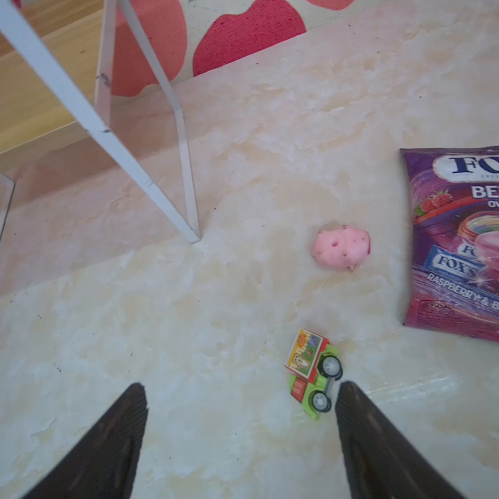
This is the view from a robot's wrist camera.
<question>How much is the width of the small pink plastic pig located at (341, 248) (centimeters)? No need to be exact. Leave out the unit.</question>
<answer>4</answer>
<question>What is the distance between the camera and the small pink plastic pig located at (341, 248) (centimeters)? No need to be exact. Leave out the unit.</question>
<answer>23</answer>
